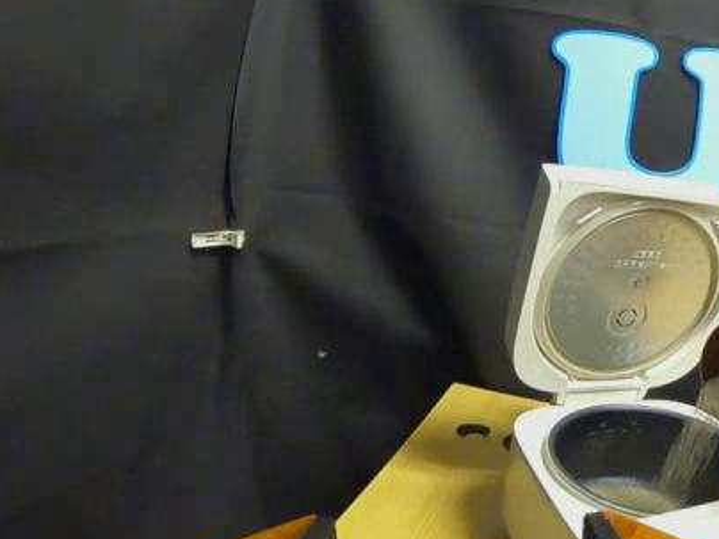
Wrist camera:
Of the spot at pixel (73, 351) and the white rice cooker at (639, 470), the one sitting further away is the spot at pixel (73, 351).
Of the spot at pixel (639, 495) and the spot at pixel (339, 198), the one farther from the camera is the spot at pixel (339, 198).
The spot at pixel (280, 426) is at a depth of 105.5 cm.
